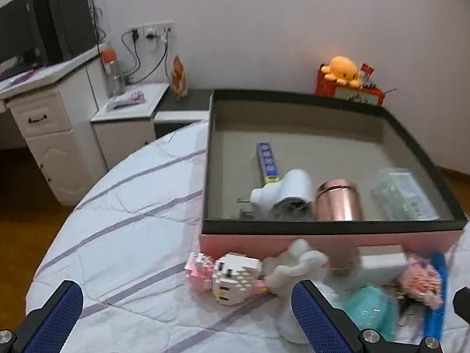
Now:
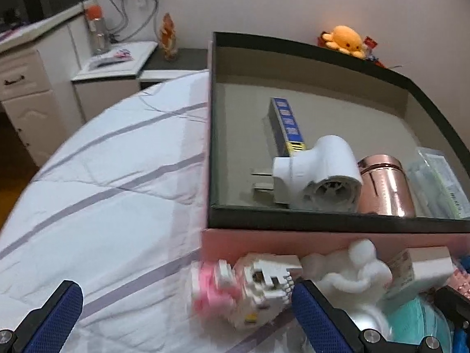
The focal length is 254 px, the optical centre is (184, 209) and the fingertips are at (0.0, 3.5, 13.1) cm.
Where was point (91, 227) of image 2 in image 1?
[124, 241]
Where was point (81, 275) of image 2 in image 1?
[116, 273]
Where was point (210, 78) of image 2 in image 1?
[209, 130]
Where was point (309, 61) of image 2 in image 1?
[294, 106]
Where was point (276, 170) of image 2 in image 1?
[253, 198]
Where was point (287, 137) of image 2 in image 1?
[265, 173]
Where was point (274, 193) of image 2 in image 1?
[253, 214]
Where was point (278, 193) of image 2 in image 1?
[256, 213]
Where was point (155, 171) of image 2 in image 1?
[170, 202]
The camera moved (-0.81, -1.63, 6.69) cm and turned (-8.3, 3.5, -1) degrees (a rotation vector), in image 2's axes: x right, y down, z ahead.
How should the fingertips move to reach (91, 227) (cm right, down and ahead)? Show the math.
In image 1: (124, 241)
Lens distortion: small
Corrected for the turn = (124, 241) rotated by (8.3, -3.5, 1) degrees = (108, 203)
Disparity in y = 203 - 227 = -24 px
Pixels from centre = 203 - 209 = -6 px
Depth = (focal length * move down - pixels from centre * move ahead) / disparity = (254 * (-1.63) - (-6) * 6.69) / (-24) = (-414.02 - (-40.14)) / (-24) = -373.88 / (-24) = 15.6 cm
Right of the camera: about -6.0 cm
Down from the camera: about 1.2 cm
Offset = (right, down, depth) - fingertips = (-6.0, 1.2, 15.6) - (0.0, 3.5, 13.1) = (-6.0, -2.3, 2.5) cm
Would closing now pinch that exact spot? no
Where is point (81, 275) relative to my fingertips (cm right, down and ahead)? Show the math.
In image 1: (116, 273)
Lens distortion: significant, but it mostly cancels in the depth
Corrected for the turn = (116, 273) rotated by (8.3, -3.5, 1) degrees = (100, 234)
Disparity in y = 234 - 275 = -41 px
Pixels from centre = 234 - 209 = 25 px
Depth = (focal length * move down - pixels from centre * move ahead) / disparity = (254 * (-1.63) - 25 * 6.69) / (-41) = (-414.02 - 167.25) / (-41) = -581.27 / (-41) = 14.2 cm
Right of the camera: about -6.3 cm
Down from the camera: about 4.0 cm
Offset = (right, down, depth) - fingertips = (-6.3, 4.0, 14.2) - (0.0, 3.5, 13.1) = (-6.3, 0.5, 1.1) cm
Would closing now pinch that exact spot? no
